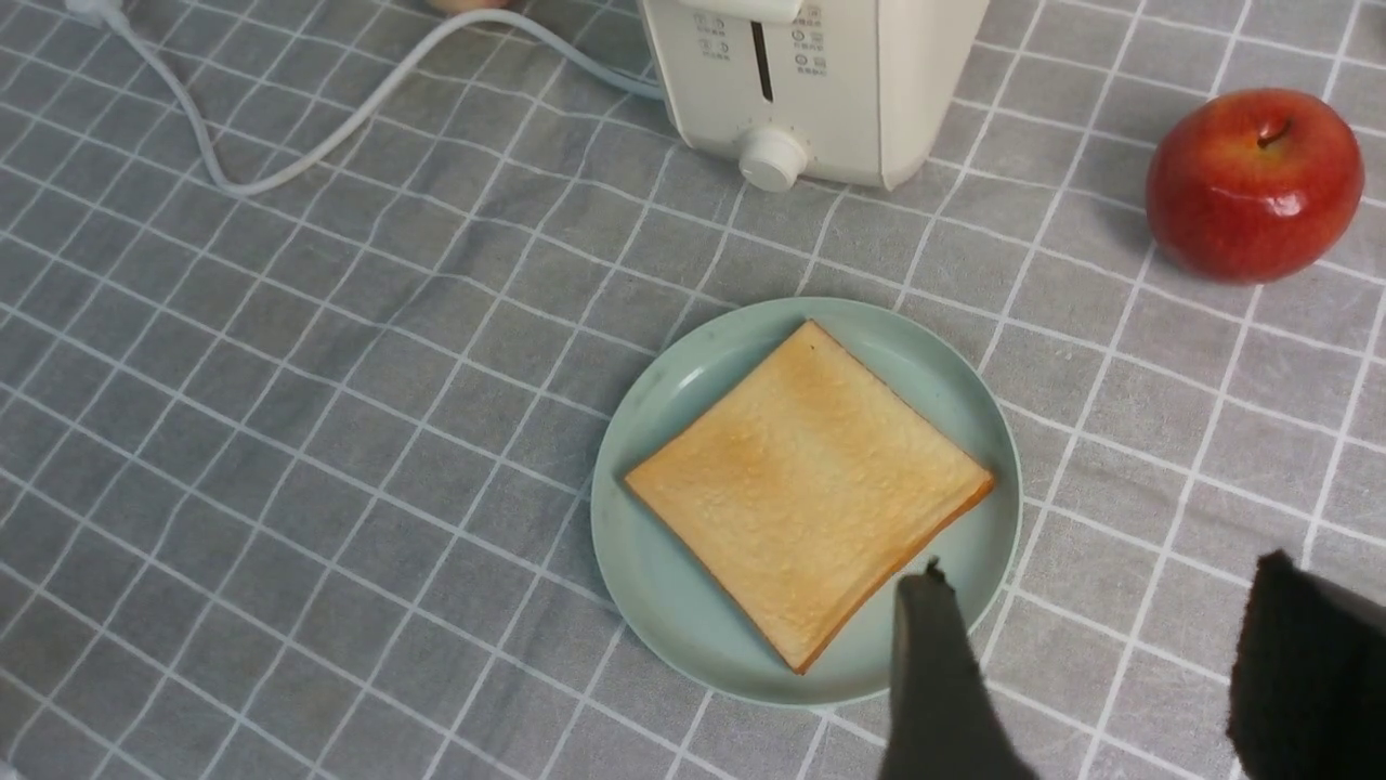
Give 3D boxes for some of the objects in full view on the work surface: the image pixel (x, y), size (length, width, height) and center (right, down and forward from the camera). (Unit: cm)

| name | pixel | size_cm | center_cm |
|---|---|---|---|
| red apple | [1253, 185] | [7.0, 6.9, 6.9] | [23.2, -7.5, 41.3] |

